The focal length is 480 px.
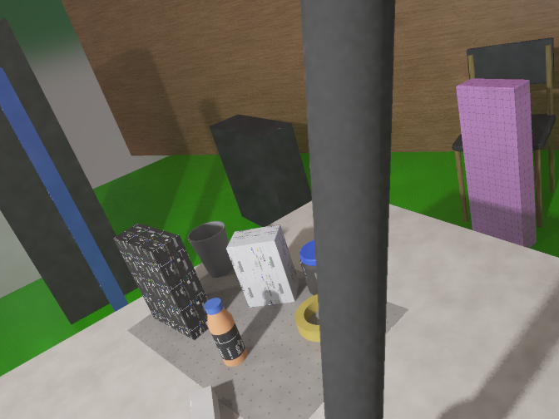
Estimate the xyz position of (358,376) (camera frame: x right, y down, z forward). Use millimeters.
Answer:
(53, 112, 317)

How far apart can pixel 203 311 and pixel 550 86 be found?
2217 millimetres

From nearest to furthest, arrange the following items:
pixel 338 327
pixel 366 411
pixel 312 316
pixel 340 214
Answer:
1. pixel 340 214
2. pixel 338 327
3. pixel 366 411
4. pixel 312 316

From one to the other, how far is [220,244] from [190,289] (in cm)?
19.1

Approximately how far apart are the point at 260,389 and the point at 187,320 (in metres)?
0.225

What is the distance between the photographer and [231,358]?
2.797 ft

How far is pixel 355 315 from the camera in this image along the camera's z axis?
0.292m

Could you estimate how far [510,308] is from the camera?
2.572 ft

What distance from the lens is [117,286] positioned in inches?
83.75

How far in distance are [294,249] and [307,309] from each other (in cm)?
26.8

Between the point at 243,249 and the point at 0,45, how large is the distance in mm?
2057

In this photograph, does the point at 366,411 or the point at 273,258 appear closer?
the point at 366,411

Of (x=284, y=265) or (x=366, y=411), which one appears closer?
(x=366, y=411)

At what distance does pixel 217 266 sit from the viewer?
3.699 feet

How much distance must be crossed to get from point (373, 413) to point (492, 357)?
17.95 inches

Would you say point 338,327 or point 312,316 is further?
point 312,316

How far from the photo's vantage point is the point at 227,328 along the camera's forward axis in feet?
2.719

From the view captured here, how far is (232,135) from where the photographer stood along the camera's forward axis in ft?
9.597

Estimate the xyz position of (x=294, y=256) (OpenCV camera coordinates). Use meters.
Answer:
(0.035, 0.112, 1.133)

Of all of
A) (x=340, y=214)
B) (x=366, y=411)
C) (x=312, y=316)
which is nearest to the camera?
(x=340, y=214)

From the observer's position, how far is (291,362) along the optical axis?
827mm

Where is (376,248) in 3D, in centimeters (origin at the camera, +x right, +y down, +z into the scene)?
(5.6, 2.3, 27.3)

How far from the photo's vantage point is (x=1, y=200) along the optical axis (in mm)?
2490
